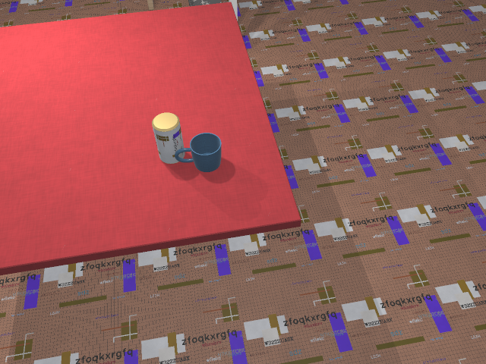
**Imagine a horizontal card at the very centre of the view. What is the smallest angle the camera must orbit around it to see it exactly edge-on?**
Around 50 deg.

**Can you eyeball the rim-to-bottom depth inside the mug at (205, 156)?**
Around 2.6 in.

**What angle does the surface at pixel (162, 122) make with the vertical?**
Around 90 deg.

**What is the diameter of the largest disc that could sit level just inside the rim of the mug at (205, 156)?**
Around 2.9 in.

